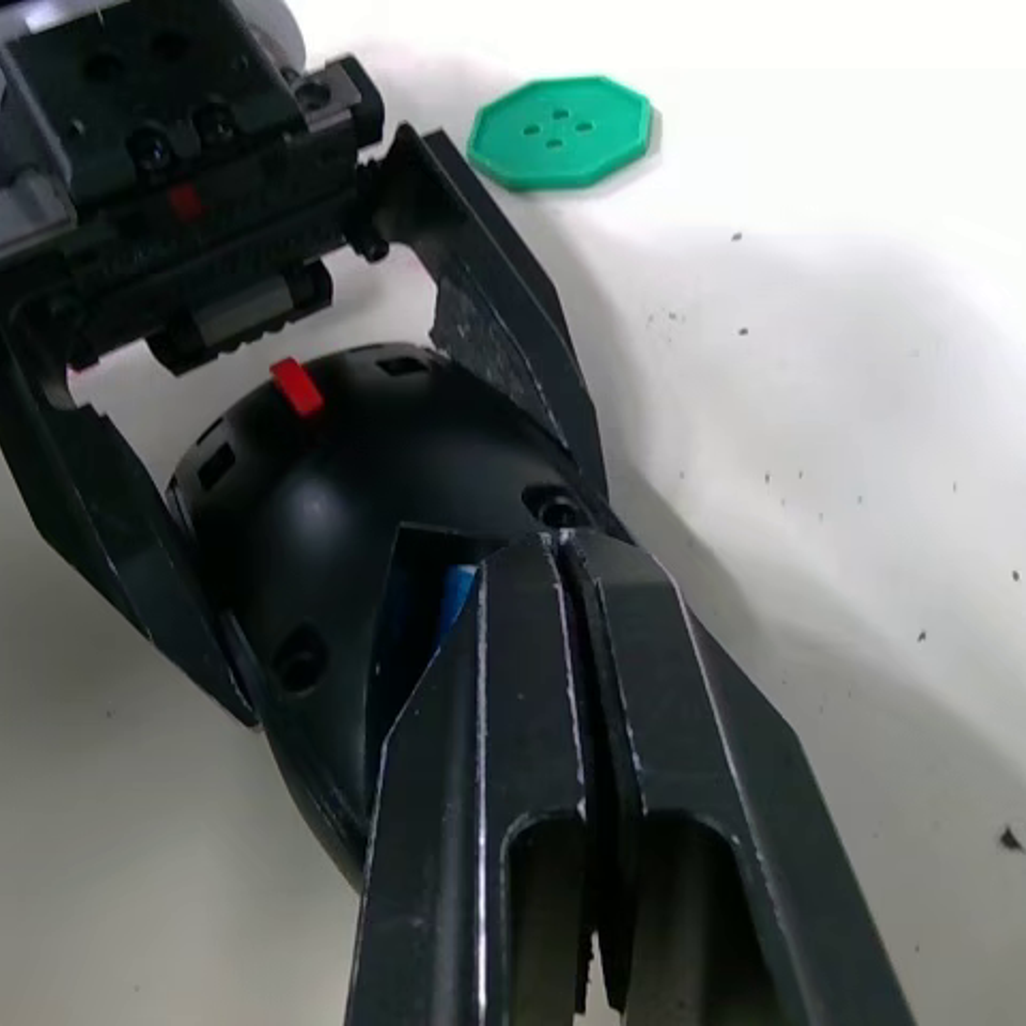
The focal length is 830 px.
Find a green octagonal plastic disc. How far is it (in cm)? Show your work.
Position in the image: (556, 133)
Edges: (470, 137), (651, 129)
Size in the image = √((651 − 470)² + (137 − 129)²) = 181 px
Real size ≈ 4.6 cm
Depth = focal length × real size / size in the image = 830 × 4.6 / 181 = 21.1 cm
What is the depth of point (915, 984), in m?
0.09
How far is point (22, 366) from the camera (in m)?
0.12
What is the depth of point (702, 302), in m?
0.16
